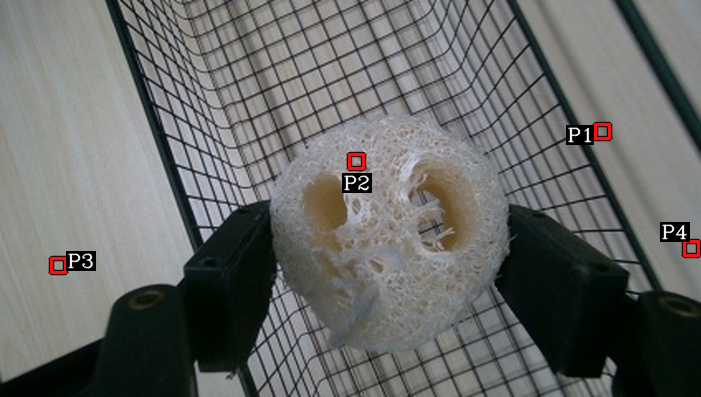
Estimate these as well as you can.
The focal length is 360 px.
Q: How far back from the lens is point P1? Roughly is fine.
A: Looks like 20 centimeters.
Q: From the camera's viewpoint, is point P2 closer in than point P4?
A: Yes.
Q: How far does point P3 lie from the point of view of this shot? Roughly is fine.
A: Looks like 22 centimeters.
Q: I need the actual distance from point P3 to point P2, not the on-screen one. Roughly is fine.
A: Approximately 23 centimeters.
